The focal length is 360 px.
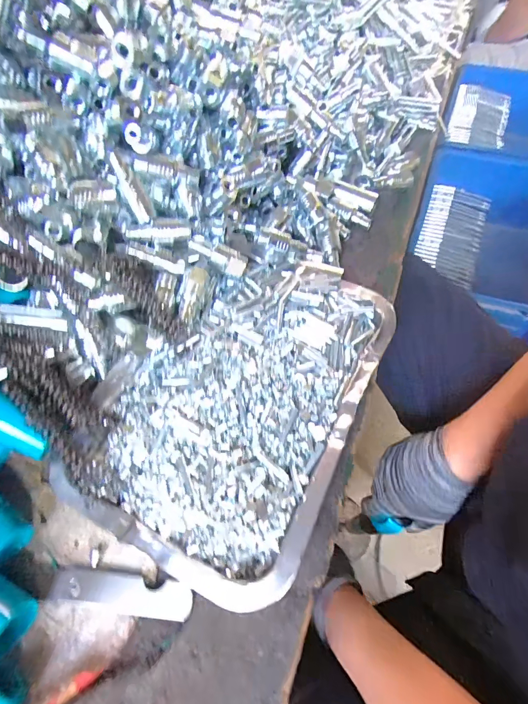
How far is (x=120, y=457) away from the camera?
0.821 feet

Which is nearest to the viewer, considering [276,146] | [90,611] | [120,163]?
[90,611]

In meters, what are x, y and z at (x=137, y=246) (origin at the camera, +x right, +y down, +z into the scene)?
(-0.102, -0.086, 0.291)

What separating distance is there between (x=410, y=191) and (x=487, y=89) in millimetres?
782

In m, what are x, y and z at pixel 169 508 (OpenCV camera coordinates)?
(-0.061, 0.102, 0.233)

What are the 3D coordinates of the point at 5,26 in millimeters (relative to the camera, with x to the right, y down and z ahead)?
(-196, -248, 273)

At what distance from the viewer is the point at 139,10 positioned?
1.050 feet

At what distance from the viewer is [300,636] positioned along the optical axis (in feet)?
0.703

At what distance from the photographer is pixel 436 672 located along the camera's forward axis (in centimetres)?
28.6

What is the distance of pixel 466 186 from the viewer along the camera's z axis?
0.777 m

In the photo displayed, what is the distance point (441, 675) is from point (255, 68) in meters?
0.537

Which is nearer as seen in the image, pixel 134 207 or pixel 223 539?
pixel 223 539

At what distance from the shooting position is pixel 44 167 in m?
0.260

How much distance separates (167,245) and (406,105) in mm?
375

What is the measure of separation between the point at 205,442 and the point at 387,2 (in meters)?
0.617

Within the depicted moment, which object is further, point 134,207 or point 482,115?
point 482,115

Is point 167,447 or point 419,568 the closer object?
point 167,447

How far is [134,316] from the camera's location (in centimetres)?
28.9

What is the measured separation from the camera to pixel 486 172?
75.9 cm

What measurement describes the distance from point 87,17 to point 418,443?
0.498 metres

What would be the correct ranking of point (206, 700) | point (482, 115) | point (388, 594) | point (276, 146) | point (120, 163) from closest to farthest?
1. point (206, 700)
2. point (120, 163)
3. point (276, 146)
4. point (388, 594)
5. point (482, 115)

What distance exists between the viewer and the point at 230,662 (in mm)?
211

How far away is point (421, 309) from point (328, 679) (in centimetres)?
41.0
